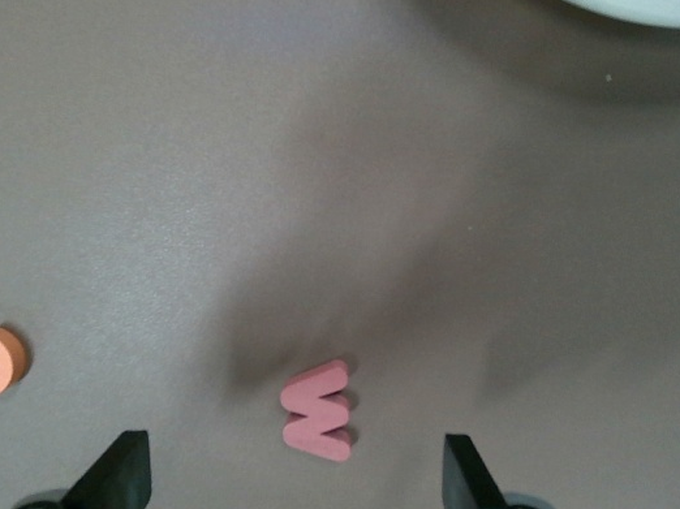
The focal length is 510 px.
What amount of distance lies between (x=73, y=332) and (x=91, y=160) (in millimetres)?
63

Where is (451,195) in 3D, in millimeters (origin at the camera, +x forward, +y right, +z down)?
(170, 37, -20)

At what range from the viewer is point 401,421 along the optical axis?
7.25 inches

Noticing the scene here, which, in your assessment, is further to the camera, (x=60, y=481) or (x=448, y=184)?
(x=60, y=481)

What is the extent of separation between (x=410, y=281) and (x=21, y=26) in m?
0.155

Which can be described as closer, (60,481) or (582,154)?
(582,154)

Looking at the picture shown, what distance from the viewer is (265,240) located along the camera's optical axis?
6.86 inches

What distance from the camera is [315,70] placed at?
0.540 feet

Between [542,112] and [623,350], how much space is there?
8.8 cm

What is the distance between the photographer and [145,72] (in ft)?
0.544

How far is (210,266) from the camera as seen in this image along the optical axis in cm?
17.6

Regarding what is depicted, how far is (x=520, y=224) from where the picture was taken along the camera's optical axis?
17.1cm

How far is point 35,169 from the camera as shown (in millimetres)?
172

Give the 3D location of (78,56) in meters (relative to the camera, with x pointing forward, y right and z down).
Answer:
(0.165, -0.086, -0.066)

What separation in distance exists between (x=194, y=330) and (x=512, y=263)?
0.114 metres

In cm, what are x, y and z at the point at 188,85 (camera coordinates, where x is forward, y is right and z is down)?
(16.6, -5.0, -5.6)

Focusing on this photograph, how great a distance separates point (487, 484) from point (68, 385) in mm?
152

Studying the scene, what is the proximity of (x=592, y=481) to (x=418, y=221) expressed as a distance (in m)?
0.118

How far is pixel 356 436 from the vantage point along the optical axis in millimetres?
186

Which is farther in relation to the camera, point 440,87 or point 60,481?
point 60,481

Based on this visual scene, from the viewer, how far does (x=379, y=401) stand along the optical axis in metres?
0.183
